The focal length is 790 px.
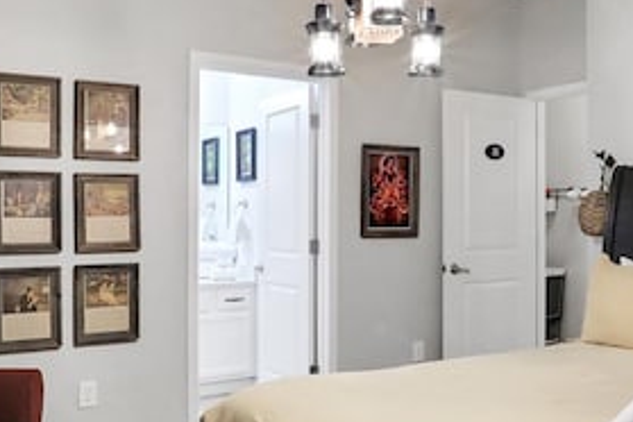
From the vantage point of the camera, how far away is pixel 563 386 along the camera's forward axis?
249cm

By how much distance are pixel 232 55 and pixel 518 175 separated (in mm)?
2063

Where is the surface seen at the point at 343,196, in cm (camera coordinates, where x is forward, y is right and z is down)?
(459, 17, -9)

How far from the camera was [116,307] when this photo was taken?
3958 millimetres

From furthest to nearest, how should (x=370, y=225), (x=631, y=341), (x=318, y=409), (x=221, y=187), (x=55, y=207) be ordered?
(x=221, y=187)
(x=370, y=225)
(x=55, y=207)
(x=631, y=341)
(x=318, y=409)

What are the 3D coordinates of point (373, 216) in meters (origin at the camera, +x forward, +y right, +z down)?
(4.66, 0.34, 0.03)

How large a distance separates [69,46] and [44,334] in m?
1.35

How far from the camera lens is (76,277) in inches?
152

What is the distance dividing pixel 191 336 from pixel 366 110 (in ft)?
5.32

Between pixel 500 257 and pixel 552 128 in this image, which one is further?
pixel 552 128

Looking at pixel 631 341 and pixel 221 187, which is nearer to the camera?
pixel 631 341

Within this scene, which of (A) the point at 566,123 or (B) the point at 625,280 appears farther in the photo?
(A) the point at 566,123

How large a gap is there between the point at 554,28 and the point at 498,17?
15.3 inches

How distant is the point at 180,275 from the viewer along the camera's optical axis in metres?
4.12

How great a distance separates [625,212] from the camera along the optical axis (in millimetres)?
3854

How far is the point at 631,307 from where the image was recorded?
3.19m

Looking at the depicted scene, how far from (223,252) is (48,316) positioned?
262cm

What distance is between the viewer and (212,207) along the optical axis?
6802mm

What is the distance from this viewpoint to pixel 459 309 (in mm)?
4887

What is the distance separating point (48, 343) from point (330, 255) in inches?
60.6

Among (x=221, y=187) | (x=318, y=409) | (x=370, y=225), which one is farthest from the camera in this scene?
(x=221, y=187)

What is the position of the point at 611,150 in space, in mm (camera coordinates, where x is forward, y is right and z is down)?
(4053, 1566, -319)

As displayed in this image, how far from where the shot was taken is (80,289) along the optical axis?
387 centimetres
